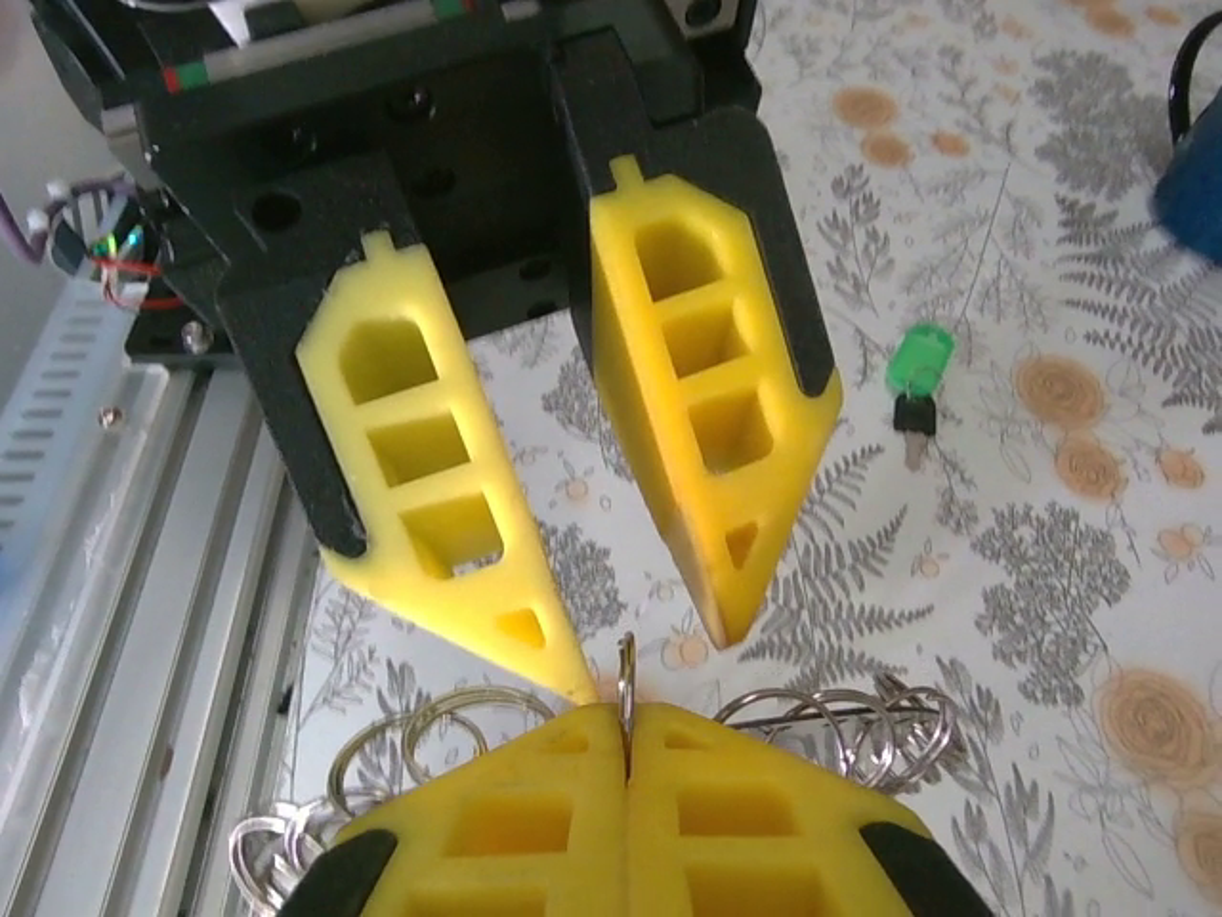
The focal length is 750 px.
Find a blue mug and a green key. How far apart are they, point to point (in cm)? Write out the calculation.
Blue mug: pixel (1190, 190), depth ~ 36.8 cm
Green key: pixel (919, 363), depth ~ 33.5 cm
Offset across the image ~ 17.6 cm
Depth offset = 36.8 - 33.5 = 3.3 cm
Straight-line distance = sqrt(offset across the image**2 + depth offset**2) = sqrt(17.6**2 + 3.3**2) = 17.9 cm
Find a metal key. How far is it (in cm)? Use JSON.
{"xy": [913, 421], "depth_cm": 32.5}
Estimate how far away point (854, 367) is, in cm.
34.4
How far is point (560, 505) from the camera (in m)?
0.307
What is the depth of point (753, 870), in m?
0.058
